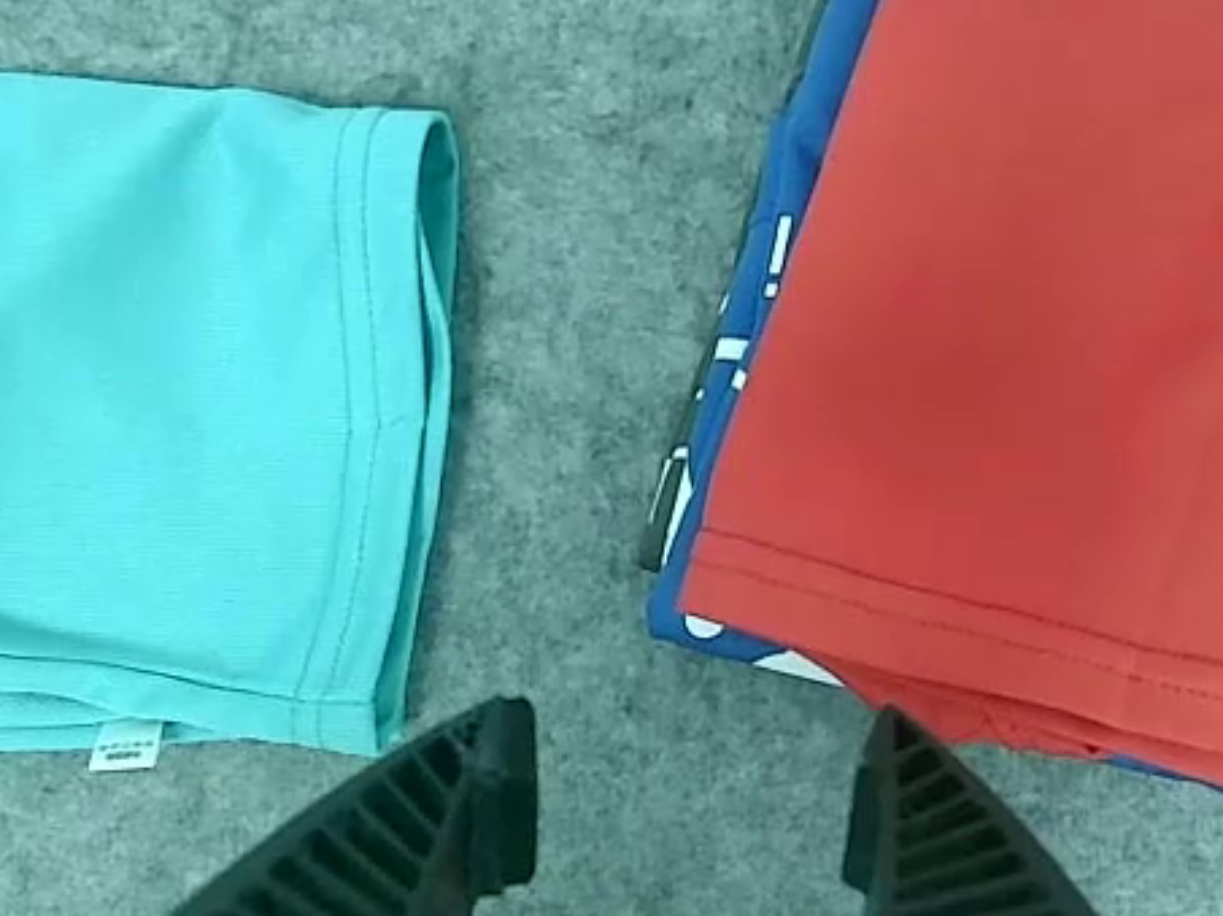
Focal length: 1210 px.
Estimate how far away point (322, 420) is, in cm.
28.0
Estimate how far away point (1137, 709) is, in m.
0.24
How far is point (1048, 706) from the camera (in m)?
0.24
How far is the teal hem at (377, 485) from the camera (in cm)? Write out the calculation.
Actual span ≈ 13.8 cm
Endpoints: (357, 752), (406, 110)
Apparent span = √((406 − 357)² + (752 − 110)²) = 644 px
Depth = focal length × actual span ÷ apparent span = 1210 × 13.8 ÷ 644 = 25.9 cm
